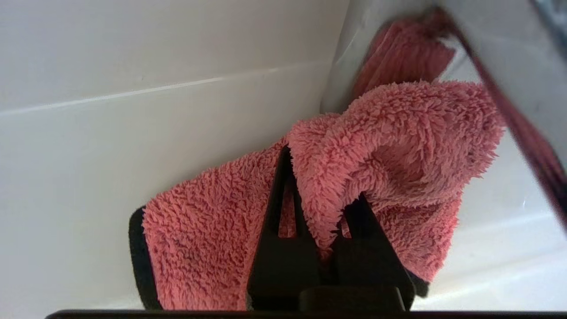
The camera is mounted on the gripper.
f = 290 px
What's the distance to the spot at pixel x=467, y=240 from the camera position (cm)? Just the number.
21.3
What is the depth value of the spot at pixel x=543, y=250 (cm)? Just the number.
21.9
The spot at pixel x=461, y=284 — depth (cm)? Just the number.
21.8
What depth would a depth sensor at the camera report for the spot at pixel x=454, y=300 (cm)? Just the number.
21.5
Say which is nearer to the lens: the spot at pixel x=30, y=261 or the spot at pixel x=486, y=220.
spot at pixel x=30, y=261
